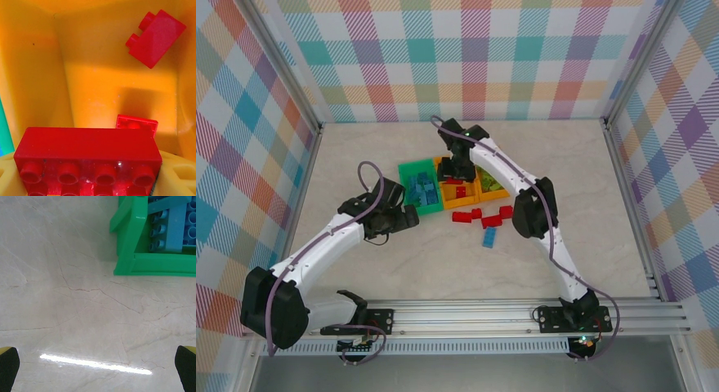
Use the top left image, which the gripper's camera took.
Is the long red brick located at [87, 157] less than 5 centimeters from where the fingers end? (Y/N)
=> Y.
